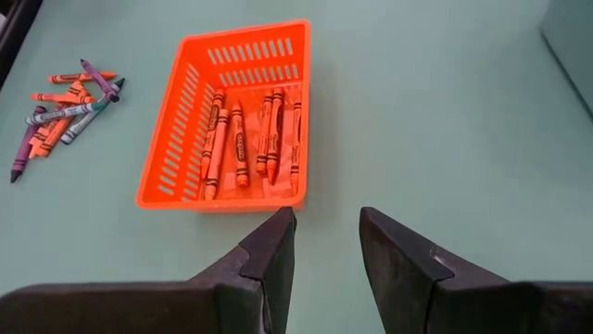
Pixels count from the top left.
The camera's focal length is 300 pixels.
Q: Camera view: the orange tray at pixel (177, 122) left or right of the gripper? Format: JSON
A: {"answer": "left"}
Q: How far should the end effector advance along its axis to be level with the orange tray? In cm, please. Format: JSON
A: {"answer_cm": 14.6}
